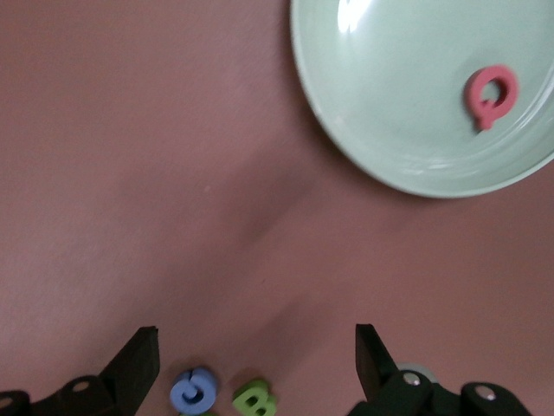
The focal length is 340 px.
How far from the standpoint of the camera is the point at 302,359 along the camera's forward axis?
0.25m

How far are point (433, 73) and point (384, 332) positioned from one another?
0.18 meters

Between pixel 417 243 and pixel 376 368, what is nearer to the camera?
pixel 376 368

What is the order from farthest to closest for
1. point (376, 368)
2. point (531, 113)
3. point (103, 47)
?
point (531, 113)
point (103, 47)
point (376, 368)

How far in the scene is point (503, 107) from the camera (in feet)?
0.69

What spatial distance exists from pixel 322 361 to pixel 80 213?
0.646ft

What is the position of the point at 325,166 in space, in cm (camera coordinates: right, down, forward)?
(3.0, -2.8, 21.7)

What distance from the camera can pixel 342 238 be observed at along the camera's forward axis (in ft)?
0.75

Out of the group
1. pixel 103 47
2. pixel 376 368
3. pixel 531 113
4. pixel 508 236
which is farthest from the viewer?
pixel 508 236

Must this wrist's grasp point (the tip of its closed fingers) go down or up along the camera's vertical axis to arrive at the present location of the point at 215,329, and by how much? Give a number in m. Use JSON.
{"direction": "down", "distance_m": 0.025}

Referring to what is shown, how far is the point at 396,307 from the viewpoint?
0.805 ft

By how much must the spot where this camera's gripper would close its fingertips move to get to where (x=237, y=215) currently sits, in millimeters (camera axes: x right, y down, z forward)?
(-16, -56, 55)

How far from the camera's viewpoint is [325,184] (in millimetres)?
220

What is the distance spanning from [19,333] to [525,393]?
0.39 m

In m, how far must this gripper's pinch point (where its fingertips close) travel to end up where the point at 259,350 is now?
0.09

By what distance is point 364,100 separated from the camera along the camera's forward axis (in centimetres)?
20.7

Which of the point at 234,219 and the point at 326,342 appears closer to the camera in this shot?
the point at 234,219

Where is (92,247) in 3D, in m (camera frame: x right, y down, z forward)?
(-0.120, 0.025, 0.215)

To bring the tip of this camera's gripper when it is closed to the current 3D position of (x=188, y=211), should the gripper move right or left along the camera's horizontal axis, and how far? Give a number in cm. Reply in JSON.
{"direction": "left", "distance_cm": 4.7}

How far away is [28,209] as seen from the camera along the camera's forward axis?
0.21m

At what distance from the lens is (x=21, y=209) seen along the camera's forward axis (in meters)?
0.20

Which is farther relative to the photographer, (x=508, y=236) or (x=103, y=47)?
(x=508, y=236)

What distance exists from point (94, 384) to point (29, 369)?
0.579 feet

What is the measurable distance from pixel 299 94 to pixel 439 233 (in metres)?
0.14

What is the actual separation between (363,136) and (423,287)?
0.400 ft

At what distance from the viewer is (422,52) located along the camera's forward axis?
20.5cm

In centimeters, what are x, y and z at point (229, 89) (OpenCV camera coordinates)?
(-3.0, -7.2, 20.2)
